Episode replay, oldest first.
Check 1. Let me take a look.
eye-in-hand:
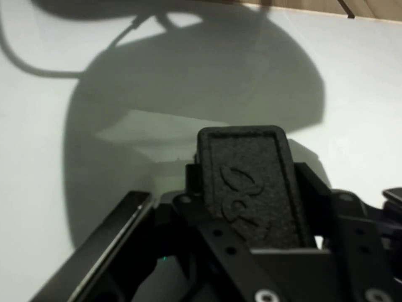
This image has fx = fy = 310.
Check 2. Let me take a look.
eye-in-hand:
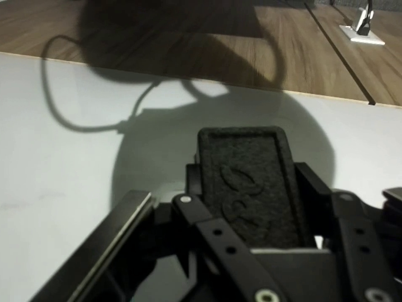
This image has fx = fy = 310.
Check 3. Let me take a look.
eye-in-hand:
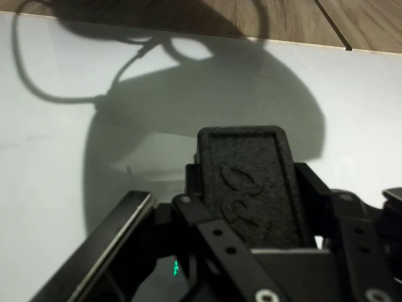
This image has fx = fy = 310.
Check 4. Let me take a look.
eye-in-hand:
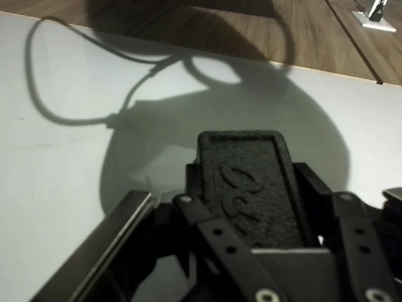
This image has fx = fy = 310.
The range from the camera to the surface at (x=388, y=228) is 0.12 meters.
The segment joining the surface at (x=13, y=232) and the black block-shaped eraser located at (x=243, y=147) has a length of 0.18 meters.
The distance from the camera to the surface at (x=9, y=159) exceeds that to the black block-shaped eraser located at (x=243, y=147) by 0.11 meters.
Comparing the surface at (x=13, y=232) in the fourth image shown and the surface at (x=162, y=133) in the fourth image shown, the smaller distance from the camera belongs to the surface at (x=13, y=232) in the fourth image shown.
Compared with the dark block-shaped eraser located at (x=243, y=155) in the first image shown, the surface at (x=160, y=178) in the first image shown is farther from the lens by 0.06 meters.
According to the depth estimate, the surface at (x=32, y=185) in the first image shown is 0.20 meters from the camera.
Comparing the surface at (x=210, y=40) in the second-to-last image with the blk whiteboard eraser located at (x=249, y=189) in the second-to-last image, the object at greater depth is the surface at (x=210, y=40) in the second-to-last image.
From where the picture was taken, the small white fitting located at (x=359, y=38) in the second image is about 0.82 meters away.
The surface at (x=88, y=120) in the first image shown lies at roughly 0.25 meters from the camera.
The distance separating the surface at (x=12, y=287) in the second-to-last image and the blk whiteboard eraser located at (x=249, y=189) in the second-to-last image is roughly 0.16 meters.
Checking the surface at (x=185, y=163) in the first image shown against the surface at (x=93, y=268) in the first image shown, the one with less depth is the surface at (x=93, y=268) in the first image shown.
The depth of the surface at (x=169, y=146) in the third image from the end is 0.36 meters.
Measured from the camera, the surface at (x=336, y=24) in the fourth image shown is 0.81 meters away.
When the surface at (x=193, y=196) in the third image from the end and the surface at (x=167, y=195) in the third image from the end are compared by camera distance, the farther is the surface at (x=167, y=195) in the third image from the end.
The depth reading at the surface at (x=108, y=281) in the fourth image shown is 0.08 meters.
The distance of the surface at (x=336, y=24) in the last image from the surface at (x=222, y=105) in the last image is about 0.59 meters.
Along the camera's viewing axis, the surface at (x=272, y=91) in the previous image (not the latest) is 0.40 meters out.
